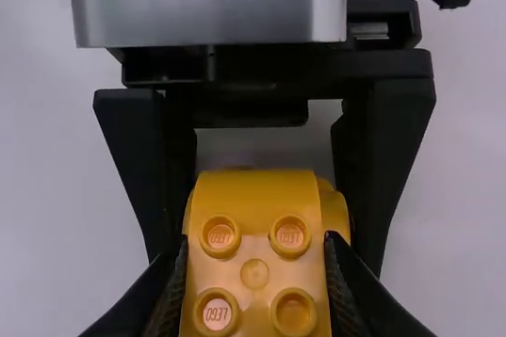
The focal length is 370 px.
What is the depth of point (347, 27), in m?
0.117
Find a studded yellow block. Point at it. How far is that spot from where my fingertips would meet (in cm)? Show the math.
Where the fingertips would meet: pixel (258, 254), depth: about 9.5 cm
Studded yellow block: pixel (255, 225), depth: about 9.2 cm
Ahead = object depth - fingertip depth = 9.2 - 9.5 = -0.3 cm
Right of the fingertips: about -0.1 cm
Down from the fingertips: about -0.8 cm
Total distance = sqrt(ahead^2 + right^2 + down^2) = sqrt((-0.3)^2 + (-0.1)^2 + (-0.8)^2) = 0.9 cm
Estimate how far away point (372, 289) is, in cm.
6.4
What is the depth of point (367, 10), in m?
0.116
